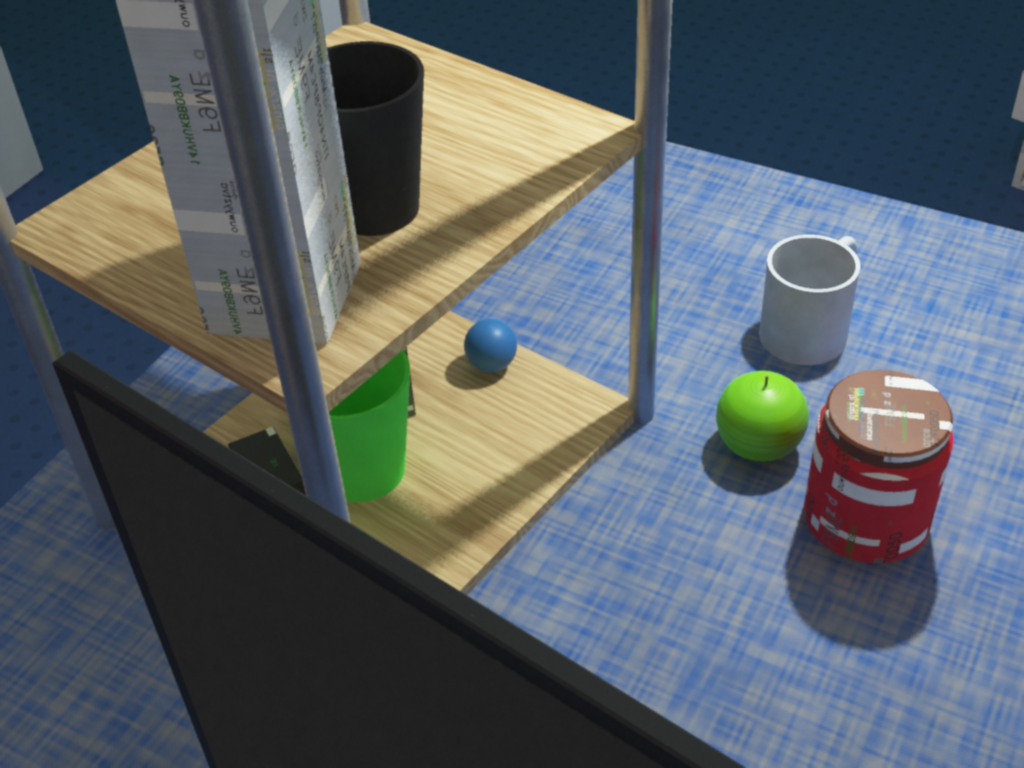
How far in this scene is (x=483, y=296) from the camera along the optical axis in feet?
3.770

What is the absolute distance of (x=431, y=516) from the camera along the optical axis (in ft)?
3.134

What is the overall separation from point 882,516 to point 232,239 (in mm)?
470

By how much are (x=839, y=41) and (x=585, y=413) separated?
230.9cm

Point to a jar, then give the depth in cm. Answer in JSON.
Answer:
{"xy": [878, 465], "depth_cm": 85.4}

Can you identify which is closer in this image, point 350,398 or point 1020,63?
point 350,398

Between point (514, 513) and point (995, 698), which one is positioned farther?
point (514, 513)

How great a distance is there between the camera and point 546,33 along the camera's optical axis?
3151 mm

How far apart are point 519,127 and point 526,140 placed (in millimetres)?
16

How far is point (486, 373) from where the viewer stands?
1.061m

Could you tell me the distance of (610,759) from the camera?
35.7 cm

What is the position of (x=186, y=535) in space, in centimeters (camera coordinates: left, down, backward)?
(11.5, 5.3, -46.6)

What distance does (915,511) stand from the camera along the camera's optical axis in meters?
0.882

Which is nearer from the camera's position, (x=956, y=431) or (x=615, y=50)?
(x=956, y=431)

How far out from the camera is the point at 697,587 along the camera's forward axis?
2.997 ft

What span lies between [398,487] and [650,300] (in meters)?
0.231

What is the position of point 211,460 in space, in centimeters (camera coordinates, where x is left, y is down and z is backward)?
(9.4, 2.4, -41.5)

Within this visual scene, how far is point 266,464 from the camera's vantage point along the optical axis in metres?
0.969

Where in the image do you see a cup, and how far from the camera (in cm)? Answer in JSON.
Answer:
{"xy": [380, 131], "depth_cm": 72.5}
